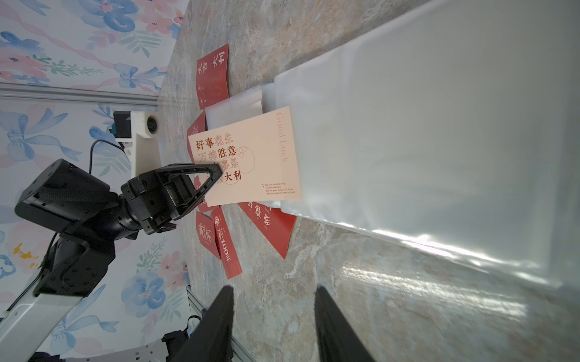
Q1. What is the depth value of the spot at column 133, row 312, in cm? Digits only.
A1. 71.7

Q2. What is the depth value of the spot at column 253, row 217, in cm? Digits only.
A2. 34.0

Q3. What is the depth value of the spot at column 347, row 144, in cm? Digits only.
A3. 17.2

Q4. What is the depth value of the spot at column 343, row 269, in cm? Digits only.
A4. 21.5

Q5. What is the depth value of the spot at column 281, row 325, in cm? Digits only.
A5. 32.0

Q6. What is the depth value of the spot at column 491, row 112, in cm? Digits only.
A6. 11.0

